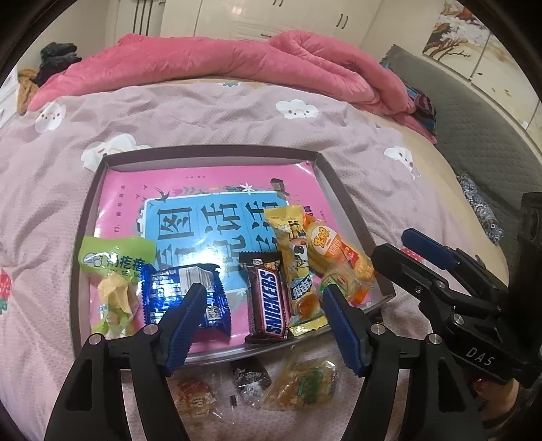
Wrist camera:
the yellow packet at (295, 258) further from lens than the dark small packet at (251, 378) Yep
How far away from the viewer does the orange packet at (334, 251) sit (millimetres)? 201
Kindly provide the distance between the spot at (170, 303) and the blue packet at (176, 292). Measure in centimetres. 1.0
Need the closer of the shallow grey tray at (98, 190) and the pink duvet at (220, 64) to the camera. shallow grey tray
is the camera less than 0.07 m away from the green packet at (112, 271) Nope
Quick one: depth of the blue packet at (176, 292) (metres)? 0.143
